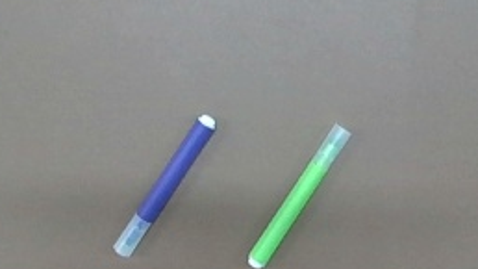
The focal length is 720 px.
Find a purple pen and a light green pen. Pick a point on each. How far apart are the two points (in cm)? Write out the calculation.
Purple pen: at (199, 134), depth: about 56.6 cm
Light green pen: at (315, 171), depth: about 56.5 cm
Gap across the image: about 9.6 cm
Depth gap = 56.6 - 56.5 = 0.1 cm
Distance = sqrt(gap across the image^2 + depth gap^2) = sqrt(9.6^2 + 0.1^2) = 9.6 cm
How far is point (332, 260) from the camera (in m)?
0.59
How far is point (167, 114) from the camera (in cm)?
57.3
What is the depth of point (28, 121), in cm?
57.8
